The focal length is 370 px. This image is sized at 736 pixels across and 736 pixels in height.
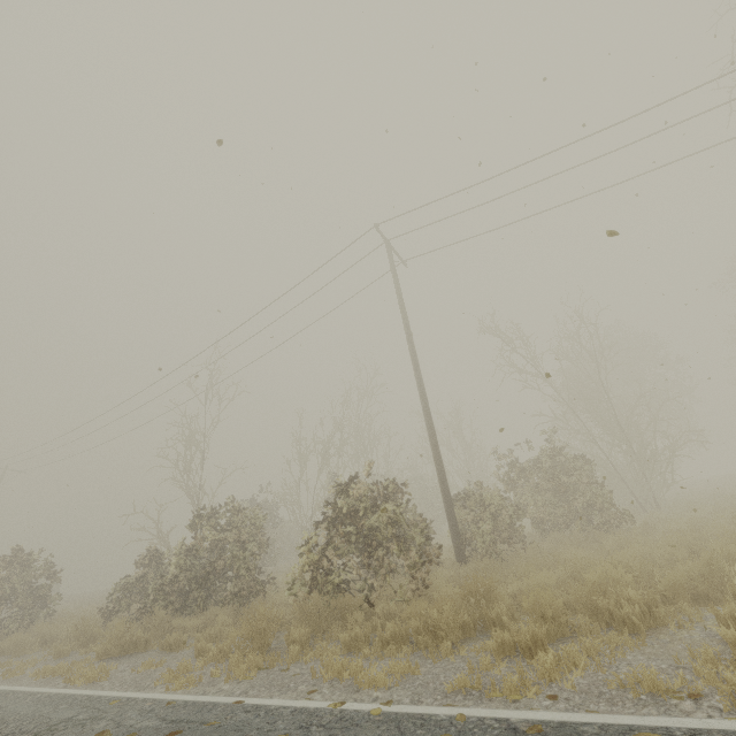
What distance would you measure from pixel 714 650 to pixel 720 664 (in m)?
0.11

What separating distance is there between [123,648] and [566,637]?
940 cm

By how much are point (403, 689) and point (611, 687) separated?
6.87 feet

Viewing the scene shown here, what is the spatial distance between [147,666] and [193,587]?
4931mm

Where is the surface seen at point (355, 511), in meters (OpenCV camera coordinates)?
(-0.27, 3.19, 8.20)

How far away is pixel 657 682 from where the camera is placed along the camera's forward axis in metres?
3.08

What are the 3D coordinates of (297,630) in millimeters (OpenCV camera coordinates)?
(-1233, 4583, 6418)

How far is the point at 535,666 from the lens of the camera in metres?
4.02

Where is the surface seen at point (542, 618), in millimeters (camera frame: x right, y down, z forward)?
(2395, 3438, 5059)

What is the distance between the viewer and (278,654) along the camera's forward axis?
5.88 m

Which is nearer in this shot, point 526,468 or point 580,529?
point 580,529

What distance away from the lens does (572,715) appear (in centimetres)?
280

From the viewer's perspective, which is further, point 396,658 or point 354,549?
point 354,549

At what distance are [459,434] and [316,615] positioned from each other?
2272 cm

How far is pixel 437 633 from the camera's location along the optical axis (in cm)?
536

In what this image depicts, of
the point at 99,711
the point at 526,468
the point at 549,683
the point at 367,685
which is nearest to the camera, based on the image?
the point at 549,683

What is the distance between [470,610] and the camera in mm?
6105

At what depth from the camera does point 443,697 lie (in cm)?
374

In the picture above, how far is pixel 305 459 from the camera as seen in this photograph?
21.5 meters

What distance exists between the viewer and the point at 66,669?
25.5ft

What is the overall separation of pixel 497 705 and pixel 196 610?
410 inches

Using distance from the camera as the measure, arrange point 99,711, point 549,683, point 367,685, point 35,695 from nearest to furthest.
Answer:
point 549,683 → point 367,685 → point 99,711 → point 35,695
